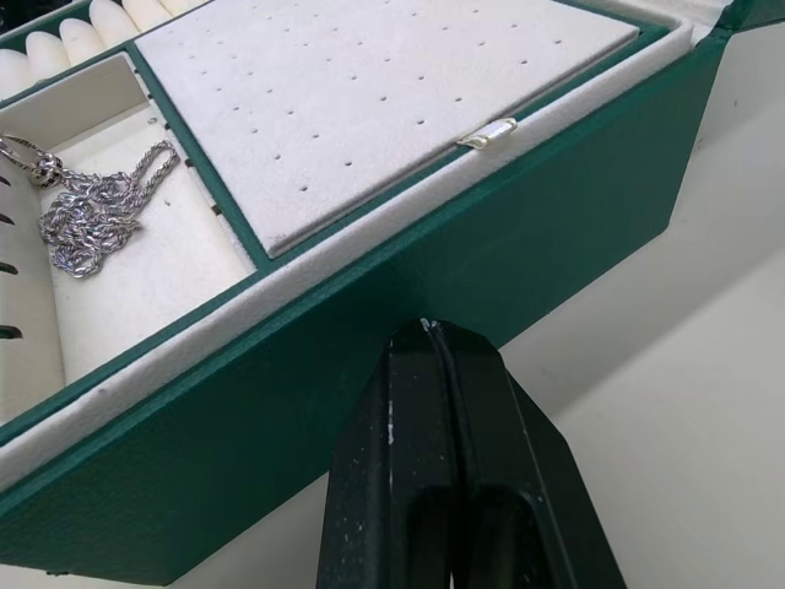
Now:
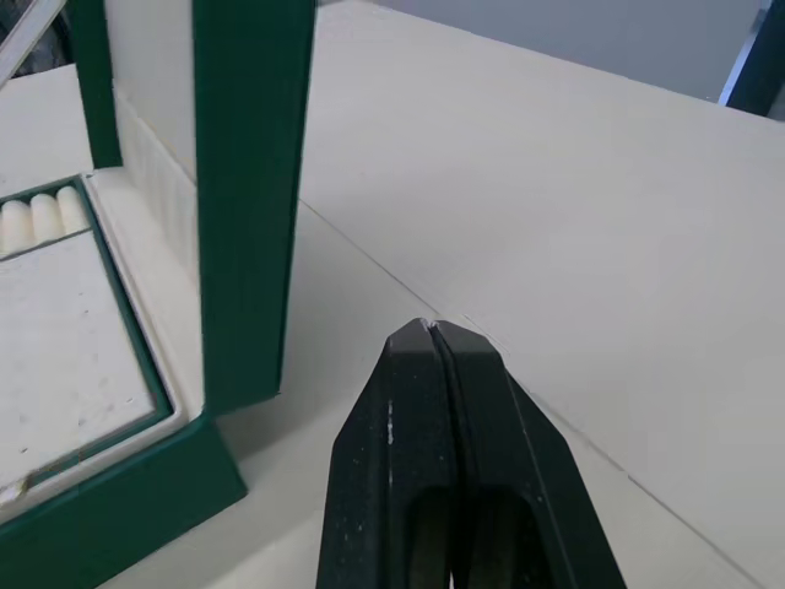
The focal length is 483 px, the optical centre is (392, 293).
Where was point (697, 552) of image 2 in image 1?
out of view
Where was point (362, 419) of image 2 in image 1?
on the gripper
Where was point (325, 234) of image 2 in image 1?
out of view
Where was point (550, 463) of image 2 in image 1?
on the gripper
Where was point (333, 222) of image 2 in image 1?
out of view
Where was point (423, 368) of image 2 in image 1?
on the gripper
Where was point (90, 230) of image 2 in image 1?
out of view
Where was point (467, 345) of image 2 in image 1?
on the gripper
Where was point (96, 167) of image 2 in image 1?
out of view
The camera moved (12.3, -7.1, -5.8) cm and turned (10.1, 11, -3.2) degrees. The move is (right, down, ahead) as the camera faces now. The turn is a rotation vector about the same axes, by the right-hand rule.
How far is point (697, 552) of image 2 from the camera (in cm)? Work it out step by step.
Same point in image 1: out of view, so can't triangulate
Estimated depth ≈ 17.2 cm
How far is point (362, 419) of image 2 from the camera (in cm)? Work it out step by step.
Same point in image 1: it moves with the camera, so can't triangulate
Estimated depth ≈ 6.8 cm
